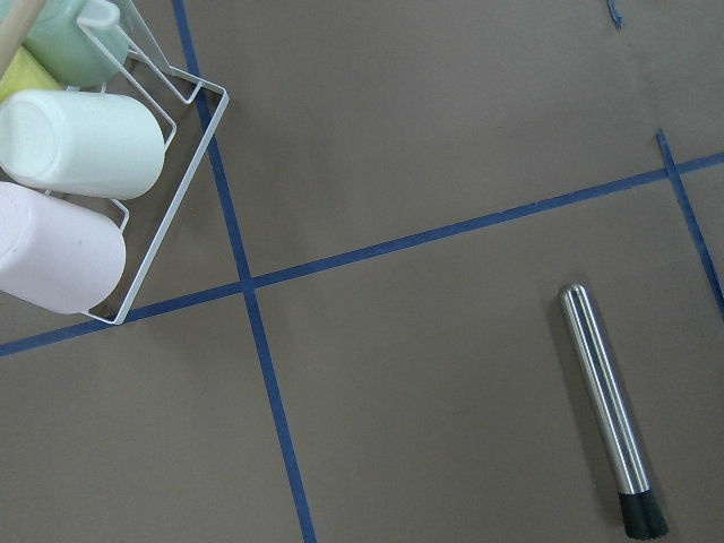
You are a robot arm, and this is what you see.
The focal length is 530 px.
Tell me whether point (94, 465) is closer to the camera than point (541, 36). True or false?

True

How far is point (368, 368) from where the picture was taken in mm? No need to be exact.

~449 mm

Work out how far point (67, 358) is from the camera's viewpoint. (in mm) No need to be exact.

~443 mm

Camera distance of point (217, 232) in mm? No need to be exact.

~462 mm

What's the range from the camera to point (700, 464) in mm? No need to be exact.

~444 mm

depth from camera for point (433, 388)
(in mm) No need to be exact.

~448 mm

